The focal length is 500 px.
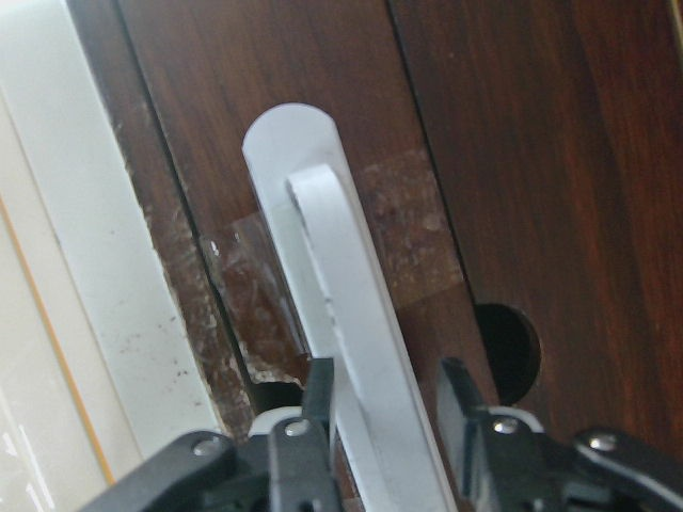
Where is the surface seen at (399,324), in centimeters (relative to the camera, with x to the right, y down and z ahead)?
(1.7, 2.4, 16.7)

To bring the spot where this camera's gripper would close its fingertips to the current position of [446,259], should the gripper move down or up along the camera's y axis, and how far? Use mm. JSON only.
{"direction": "up", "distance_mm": 37}

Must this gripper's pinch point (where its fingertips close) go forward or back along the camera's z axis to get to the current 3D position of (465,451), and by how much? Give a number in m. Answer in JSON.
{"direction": "back", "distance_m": 0.045}

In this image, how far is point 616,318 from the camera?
0.180m

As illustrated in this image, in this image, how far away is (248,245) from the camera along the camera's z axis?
157 millimetres

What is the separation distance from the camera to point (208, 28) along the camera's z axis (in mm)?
151

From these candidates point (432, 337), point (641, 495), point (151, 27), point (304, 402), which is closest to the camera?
point (641, 495)

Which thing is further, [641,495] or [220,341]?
[220,341]

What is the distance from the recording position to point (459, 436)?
0.386ft

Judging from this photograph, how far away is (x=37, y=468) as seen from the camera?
6.29 inches

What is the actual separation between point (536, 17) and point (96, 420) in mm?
197

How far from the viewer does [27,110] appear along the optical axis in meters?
0.151

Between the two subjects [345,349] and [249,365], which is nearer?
[345,349]

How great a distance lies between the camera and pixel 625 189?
17.7 centimetres

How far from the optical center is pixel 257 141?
15.3 centimetres

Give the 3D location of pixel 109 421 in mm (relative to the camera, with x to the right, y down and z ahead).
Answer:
(-78, 54, 162)

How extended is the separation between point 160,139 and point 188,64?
24 mm

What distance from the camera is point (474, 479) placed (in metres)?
0.109

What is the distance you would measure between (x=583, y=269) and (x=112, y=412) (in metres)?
0.167

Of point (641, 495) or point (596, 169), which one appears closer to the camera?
point (641, 495)

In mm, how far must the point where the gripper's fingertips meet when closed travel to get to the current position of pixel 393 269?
34

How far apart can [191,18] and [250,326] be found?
0.315 feet

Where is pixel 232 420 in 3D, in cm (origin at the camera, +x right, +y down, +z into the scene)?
(-3.8, 5.4, 16.1)

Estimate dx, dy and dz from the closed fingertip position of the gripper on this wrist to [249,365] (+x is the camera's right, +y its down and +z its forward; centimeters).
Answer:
(-4.4, -0.3, 0.2)

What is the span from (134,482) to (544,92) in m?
0.164

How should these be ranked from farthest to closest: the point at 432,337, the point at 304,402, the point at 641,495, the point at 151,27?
the point at 432,337, the point at 151,27, the point at 304,402, the point at 641,495

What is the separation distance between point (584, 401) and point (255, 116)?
15.1 cm
